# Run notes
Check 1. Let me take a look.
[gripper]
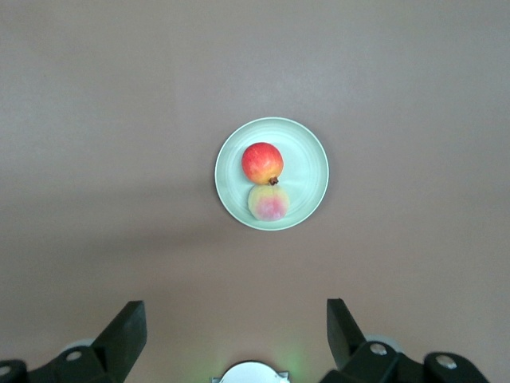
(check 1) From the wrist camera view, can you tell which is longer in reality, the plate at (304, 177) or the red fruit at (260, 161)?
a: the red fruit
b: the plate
b
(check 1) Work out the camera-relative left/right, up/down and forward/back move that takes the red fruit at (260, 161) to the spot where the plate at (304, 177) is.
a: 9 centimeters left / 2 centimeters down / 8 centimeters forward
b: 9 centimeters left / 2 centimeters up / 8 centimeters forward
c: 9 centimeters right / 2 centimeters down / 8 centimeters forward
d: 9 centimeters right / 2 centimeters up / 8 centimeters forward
c
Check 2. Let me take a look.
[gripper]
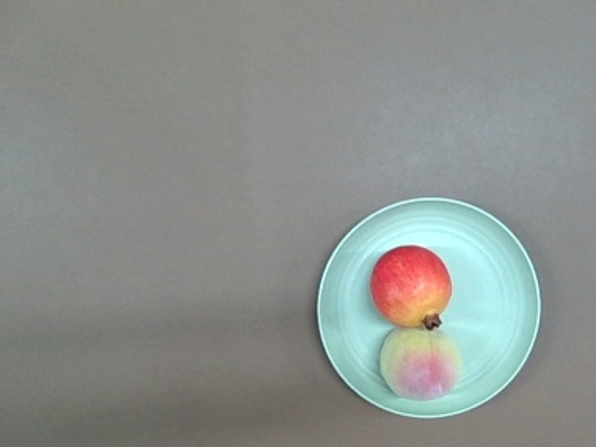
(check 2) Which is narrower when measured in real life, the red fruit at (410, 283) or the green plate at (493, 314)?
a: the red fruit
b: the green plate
a
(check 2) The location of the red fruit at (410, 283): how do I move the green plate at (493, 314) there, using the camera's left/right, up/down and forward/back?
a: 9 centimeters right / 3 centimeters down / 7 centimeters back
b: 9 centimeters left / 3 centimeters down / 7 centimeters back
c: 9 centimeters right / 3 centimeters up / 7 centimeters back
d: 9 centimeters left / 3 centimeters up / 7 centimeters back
d
